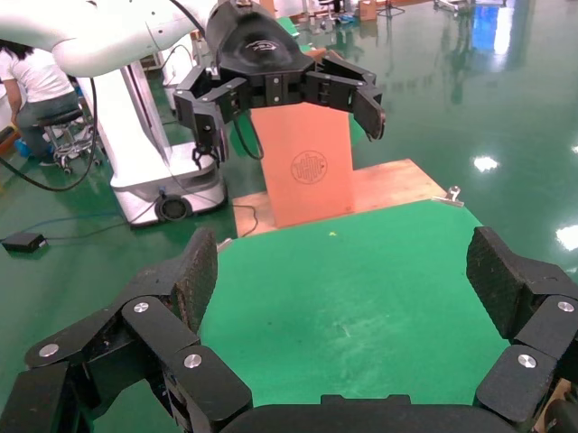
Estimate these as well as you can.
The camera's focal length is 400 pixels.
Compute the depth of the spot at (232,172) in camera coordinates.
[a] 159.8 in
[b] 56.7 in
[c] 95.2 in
c
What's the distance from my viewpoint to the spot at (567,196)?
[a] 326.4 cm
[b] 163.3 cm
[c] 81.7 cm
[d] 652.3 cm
b
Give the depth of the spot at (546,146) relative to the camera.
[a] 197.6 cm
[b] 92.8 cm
a
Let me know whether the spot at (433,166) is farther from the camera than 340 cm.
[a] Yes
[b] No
b
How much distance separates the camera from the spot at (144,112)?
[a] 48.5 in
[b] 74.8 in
b
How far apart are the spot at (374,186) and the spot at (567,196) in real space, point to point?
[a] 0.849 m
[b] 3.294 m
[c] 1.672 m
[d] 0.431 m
a
